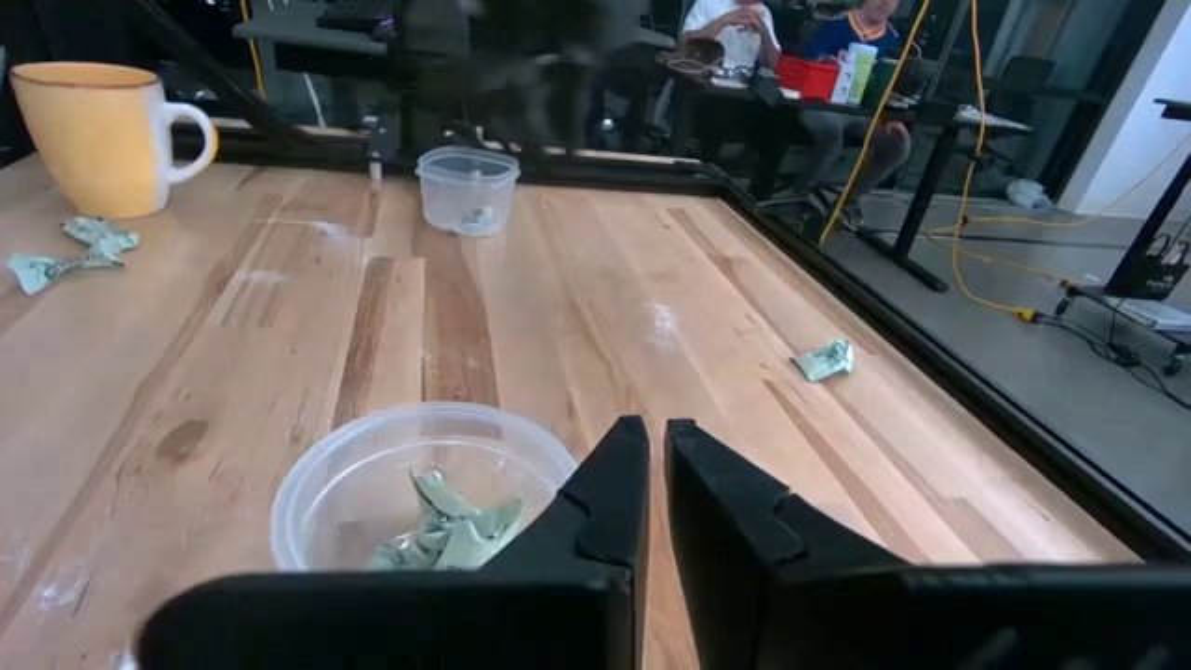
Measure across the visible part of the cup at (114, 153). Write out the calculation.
Actual size: about 12.2 cm
Edge pixels: (114, 66), (114, 218)
Apparent size = 218 - 66 = 152 px
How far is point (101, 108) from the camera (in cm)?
42.7
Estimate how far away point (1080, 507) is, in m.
0.349
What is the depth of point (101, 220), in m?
0.469
